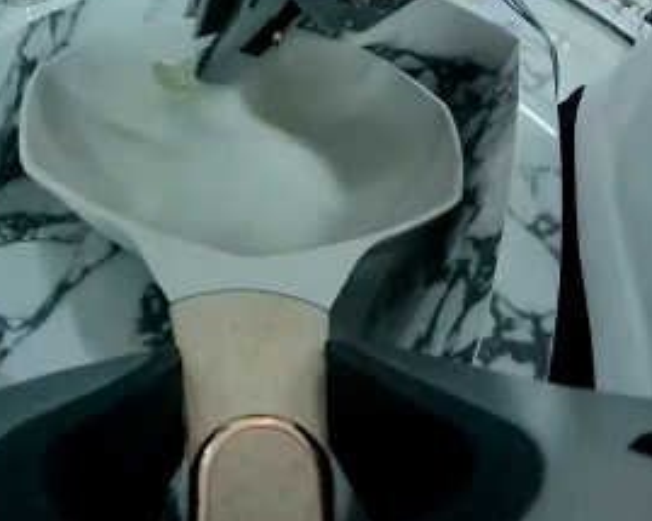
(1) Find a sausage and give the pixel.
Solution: I don't see the sausage anywhere in the frame.
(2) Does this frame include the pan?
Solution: yes
